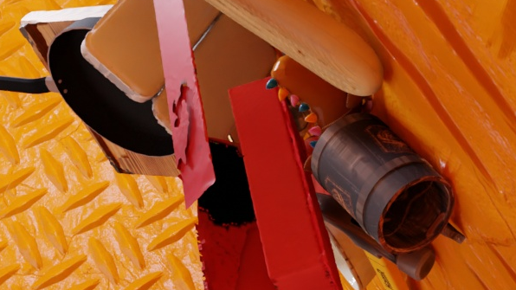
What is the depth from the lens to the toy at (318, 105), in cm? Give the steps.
Edges: (276, 61), (337, 120)
True span across the line of sight ≈ 7.7 cm
Span in pixels = √((337 - 276)² + (120 - 61)²) = 85 px
Focal length ≈ 790 px
Distance from the camera = focal length · true span / span in pixels = 790 · 7.7 / 85 = 71.6 cm
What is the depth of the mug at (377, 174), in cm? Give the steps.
Edges: (335, 121), (452, 237)
True span across the line of sight ≈ 14.1 cm
Span in pixels = √((452 - 335)² + (237 - 121)²) = 165 px
Distance from the camera = focal length · true span / span in pixels = 790 · 14.1 / 165 = 67.5 cm
